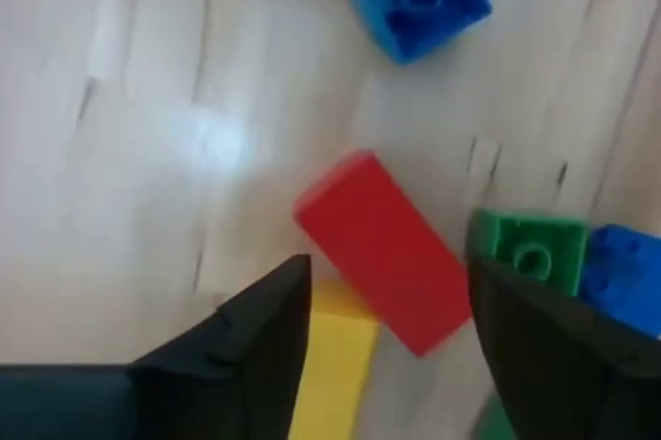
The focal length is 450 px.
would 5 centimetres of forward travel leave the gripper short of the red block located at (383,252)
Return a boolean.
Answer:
False
